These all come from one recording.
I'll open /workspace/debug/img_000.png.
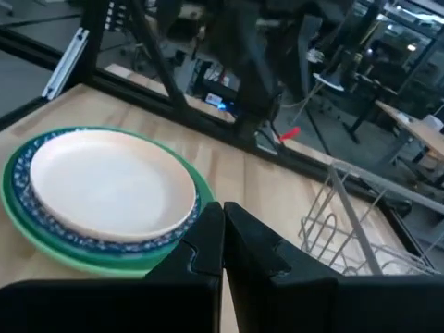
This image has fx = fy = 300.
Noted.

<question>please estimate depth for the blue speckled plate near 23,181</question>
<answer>11.3in</answer>
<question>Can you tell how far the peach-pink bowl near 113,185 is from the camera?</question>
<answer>12.9in</answer>
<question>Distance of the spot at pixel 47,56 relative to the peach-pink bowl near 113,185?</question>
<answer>17.2in</answer>
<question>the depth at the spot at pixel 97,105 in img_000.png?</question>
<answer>21.8in</answer>
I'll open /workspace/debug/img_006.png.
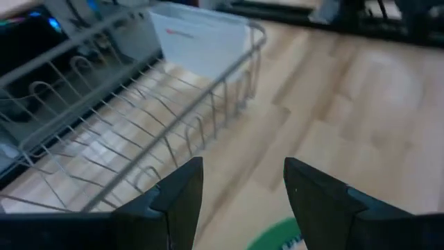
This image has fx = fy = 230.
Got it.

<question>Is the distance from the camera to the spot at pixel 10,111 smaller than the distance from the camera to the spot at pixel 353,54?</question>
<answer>No</answer>
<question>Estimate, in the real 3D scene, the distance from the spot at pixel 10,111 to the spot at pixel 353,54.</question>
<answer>94.8in</answer>
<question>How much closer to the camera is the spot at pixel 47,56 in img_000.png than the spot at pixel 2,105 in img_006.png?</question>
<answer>45.8in</answer>
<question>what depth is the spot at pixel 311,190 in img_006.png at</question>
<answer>3.1in</answer>
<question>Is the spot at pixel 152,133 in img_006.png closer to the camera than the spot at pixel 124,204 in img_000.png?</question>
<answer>No</answer>
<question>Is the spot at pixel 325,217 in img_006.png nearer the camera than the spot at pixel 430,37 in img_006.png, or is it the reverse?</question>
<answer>The spot at pixel 325,217 in img_006.png</answer>
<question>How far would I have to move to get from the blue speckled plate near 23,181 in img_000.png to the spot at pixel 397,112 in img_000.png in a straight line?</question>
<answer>152.1in</answer>
